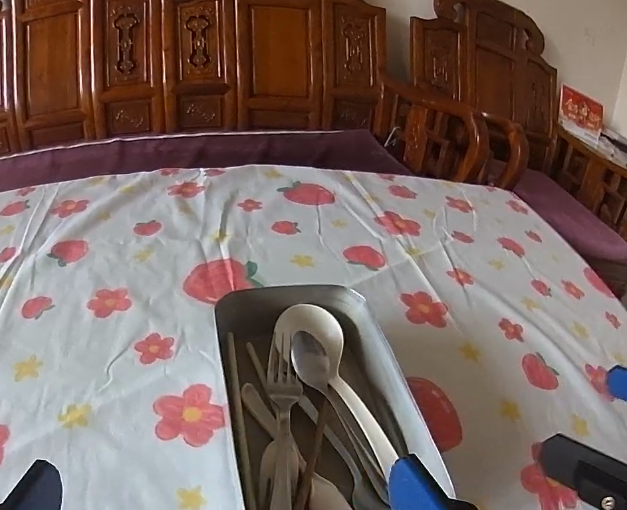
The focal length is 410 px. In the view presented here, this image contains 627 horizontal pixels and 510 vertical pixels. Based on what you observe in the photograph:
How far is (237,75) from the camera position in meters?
1.169

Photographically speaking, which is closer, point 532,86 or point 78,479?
point 78,479

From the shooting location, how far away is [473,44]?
1297mm

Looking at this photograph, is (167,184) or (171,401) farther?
(167,184)

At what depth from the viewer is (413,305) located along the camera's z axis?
421mm

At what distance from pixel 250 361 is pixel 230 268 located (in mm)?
133

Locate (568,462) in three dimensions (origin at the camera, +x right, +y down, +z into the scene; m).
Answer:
(0.104, 0.069, 0.121)

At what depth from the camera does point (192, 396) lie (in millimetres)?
283

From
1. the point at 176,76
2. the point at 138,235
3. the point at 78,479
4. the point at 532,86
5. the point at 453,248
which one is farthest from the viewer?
the point at 532,86

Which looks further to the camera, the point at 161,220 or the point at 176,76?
the point at 176,76

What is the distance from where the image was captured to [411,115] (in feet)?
3.598

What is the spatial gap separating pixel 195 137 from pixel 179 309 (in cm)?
87.4

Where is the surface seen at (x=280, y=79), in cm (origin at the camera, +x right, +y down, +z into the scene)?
(-7.6, -55.5, 120.7)

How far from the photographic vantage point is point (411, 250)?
51.5cm

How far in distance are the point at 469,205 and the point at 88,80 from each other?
3.590 ft

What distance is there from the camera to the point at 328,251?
1.581 ft

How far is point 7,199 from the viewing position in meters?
0.524

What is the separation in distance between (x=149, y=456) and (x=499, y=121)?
99.8 cm

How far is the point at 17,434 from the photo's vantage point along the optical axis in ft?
0.722

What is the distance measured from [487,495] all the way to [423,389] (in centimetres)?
10.7

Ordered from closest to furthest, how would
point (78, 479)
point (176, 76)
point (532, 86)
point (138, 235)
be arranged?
point (78, 479)
point (138, 235)
point (176, 76)
point (532, 86)

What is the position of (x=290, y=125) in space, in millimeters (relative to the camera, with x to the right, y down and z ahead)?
(-58, -414, 1264)

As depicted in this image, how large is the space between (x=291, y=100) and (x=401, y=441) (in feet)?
3.804
